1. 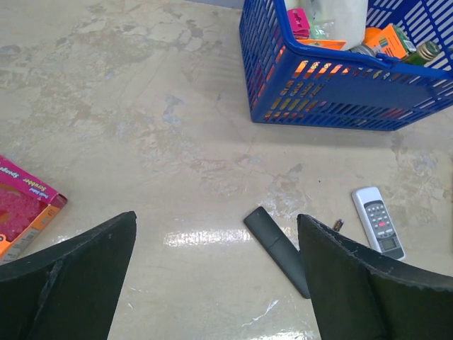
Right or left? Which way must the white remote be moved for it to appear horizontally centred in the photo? left
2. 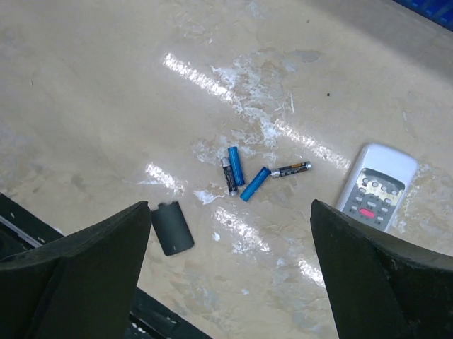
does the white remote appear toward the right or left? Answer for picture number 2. right
